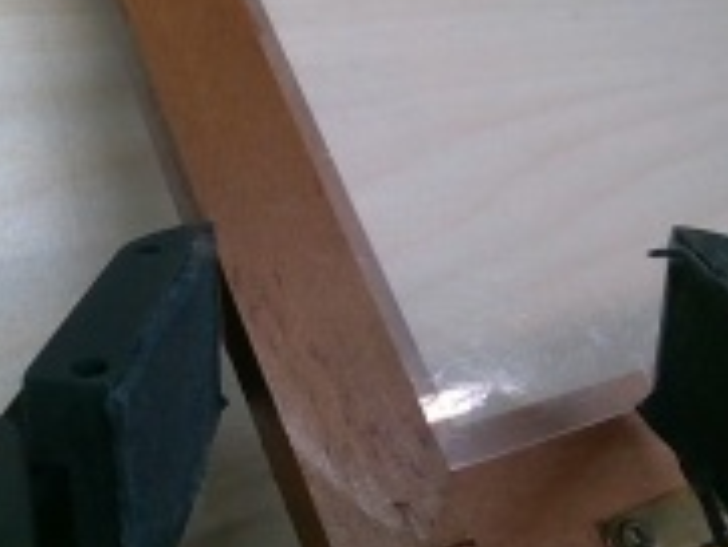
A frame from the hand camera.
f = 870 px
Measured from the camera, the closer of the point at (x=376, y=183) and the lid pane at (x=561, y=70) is the point at (x=376, y=183).
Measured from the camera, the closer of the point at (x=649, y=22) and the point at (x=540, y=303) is the point at (x=540, y=303).
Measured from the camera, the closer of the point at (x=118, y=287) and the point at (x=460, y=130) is the point at (x=118, y=287).
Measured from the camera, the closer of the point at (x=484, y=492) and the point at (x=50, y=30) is the point at (x=484, y=492).
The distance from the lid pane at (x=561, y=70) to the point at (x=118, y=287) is 14.2 centimeters.
